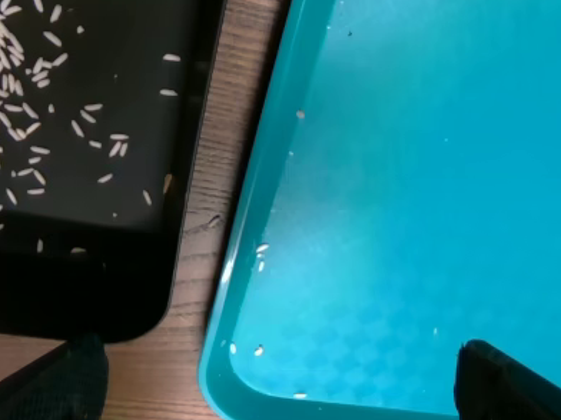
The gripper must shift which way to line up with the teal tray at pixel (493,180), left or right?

right

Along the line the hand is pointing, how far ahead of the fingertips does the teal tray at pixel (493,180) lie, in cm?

12.2 cm

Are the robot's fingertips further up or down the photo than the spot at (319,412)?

up

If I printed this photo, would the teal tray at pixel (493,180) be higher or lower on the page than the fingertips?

higher

